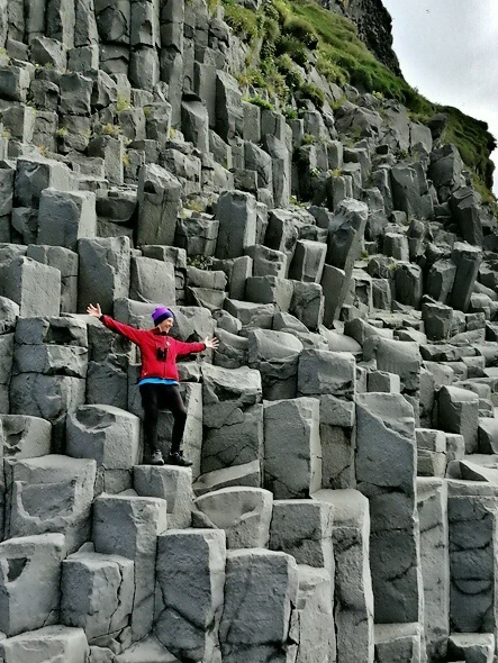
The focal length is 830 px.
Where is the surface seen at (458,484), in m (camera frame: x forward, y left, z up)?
(11.61, -2.93, -2.15)

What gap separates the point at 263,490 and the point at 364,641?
2067 mm

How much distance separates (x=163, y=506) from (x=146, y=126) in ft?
48.0

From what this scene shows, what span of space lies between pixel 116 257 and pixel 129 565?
458 centimetres

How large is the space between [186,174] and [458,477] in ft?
36.8

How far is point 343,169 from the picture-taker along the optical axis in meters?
28.0

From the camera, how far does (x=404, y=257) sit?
23764 mm

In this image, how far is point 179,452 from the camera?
9.50 m

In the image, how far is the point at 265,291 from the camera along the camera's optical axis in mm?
13764

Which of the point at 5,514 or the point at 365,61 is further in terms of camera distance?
the point at 365,61

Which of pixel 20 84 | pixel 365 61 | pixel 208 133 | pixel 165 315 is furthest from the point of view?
pixel 365 61

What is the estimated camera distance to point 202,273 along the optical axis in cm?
1313

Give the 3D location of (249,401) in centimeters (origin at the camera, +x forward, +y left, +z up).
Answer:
(1025, 0, -87)

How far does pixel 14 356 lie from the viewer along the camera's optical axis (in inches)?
373

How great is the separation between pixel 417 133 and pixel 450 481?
996 inches

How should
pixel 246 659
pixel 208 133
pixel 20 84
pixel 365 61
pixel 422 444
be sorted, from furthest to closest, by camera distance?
pixel 365 61, pixel 208 133, pixel 20 84, pixel 422 444, pixel 246 659

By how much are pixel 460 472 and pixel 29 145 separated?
11019 mm

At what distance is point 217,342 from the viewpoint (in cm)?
1128

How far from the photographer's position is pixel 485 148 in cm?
4161

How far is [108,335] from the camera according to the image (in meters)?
9.98

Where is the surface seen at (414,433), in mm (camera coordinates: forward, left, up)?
(10659, -2118, -1307)

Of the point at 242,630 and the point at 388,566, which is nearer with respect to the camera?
the point at 242,630
